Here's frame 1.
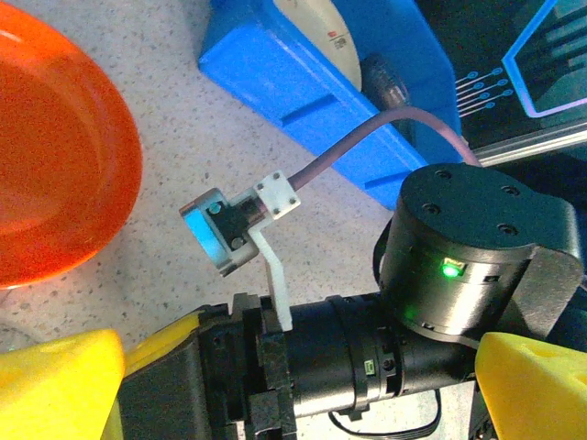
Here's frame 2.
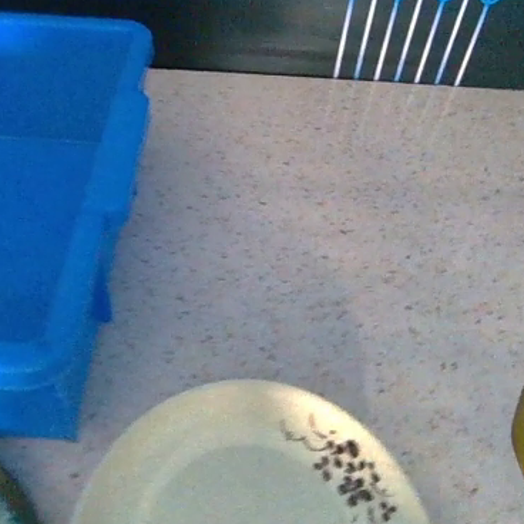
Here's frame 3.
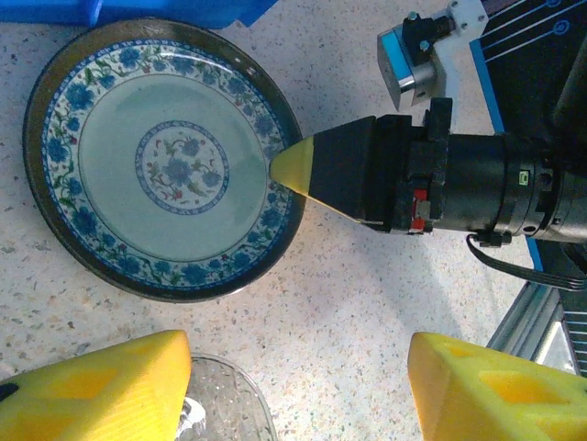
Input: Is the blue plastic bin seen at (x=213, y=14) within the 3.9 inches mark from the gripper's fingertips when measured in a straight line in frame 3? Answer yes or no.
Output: no
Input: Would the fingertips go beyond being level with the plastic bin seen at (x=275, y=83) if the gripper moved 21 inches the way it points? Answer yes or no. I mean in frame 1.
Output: yes
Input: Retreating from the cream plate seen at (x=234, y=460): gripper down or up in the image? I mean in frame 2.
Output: up
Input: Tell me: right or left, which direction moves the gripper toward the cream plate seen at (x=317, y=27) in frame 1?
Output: right
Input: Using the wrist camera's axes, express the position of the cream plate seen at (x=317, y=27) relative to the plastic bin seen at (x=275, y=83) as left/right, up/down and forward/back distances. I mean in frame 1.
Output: right by 2 inches / up by 4 inches / forward by 4 inches
